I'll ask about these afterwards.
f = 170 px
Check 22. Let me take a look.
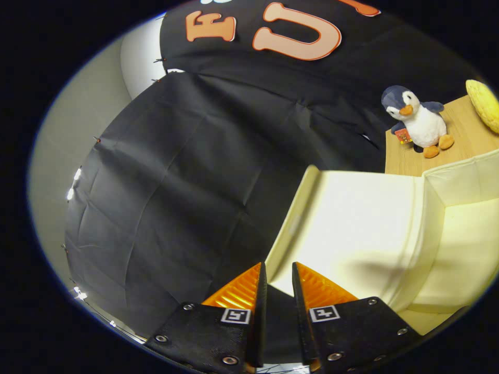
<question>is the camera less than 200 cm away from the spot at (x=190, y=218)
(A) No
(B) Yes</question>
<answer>B</answer>
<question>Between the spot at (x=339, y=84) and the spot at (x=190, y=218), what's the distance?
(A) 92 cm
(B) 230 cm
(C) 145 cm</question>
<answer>A</answer>
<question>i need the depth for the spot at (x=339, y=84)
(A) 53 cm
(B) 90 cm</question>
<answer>A</answer>
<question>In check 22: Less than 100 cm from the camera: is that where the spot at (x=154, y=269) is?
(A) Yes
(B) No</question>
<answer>A</answer>
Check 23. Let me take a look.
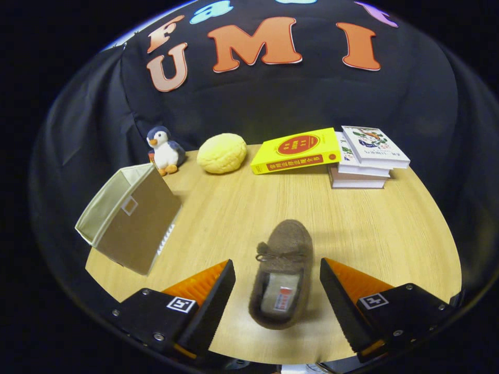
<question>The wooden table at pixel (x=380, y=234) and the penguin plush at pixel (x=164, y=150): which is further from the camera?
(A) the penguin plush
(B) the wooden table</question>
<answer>A</answer>
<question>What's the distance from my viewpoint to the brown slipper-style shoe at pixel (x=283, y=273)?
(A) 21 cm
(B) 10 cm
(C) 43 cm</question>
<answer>A</answer>
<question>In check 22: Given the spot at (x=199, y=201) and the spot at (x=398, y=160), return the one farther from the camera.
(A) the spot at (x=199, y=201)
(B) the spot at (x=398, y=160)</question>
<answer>A</answer>
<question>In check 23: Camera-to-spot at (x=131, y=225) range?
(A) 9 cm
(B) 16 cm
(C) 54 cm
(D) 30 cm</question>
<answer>D</answer>
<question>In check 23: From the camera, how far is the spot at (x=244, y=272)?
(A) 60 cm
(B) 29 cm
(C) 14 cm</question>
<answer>B</answer>
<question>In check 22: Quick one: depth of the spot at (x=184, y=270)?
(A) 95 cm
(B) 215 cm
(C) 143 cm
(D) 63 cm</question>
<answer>D</answer>
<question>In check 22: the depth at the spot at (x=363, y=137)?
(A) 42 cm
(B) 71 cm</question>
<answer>B</answer>
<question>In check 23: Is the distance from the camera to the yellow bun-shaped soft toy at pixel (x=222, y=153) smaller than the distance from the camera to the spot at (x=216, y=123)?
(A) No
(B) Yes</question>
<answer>B</answer>
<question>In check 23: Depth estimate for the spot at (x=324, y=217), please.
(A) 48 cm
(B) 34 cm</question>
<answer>B</answer>
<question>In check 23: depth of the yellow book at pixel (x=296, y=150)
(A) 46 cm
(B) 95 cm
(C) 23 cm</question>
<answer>A</answer>
